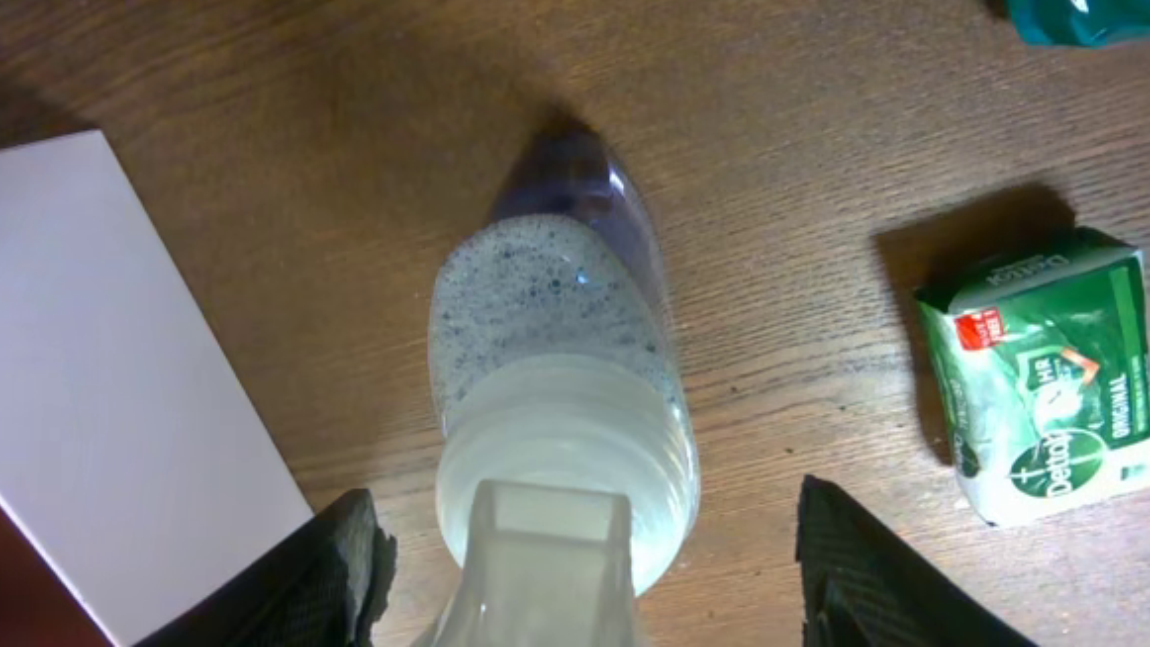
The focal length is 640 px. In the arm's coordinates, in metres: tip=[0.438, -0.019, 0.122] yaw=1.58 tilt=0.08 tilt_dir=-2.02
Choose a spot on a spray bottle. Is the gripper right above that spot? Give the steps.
Spray bottle: pixel (553, 311)
Spot straight below the gripper: (561, 525)
Offset right in the picture ≈ -0.004 m
Offset up in the picture ≈ 0.021 m
Picture right, in the arm's axes = (cos(yaw), sin(yaw)) = (cos(1.58), sin(1.58)) = (-0.009, 1.000)
Picture up, in the arm's axes = (-sin(yaw), cos(yaw)) = (-1.000, -0.009)
Move = offset right * picture right + offset up * picture up = -0.004 * (-0.009, 1.000) + 0.021 * (-1.000, -0.009) = (-0.021, -0.004) m
Target = tip + move = (0.438, -0.019) + (-0.021, -0.004) = (0.417, -0.023) m
Length of the move = sqrt((-0.021)^2 + (-0.004)^2) = 0.021 m
Lined up (within 0.02 m)? 0.021 >= 0.02, so no
